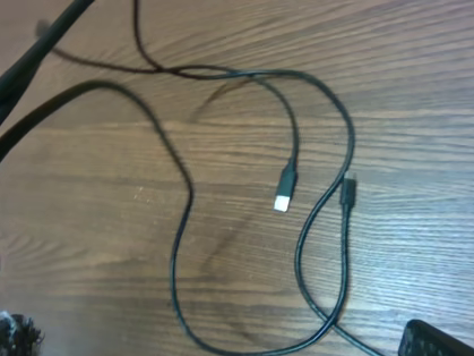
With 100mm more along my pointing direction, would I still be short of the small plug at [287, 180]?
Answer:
yes
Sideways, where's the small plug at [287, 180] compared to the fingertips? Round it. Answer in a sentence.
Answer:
To line the gripper up with the small plug at [287, 180], it needs to move 6cm to the right.
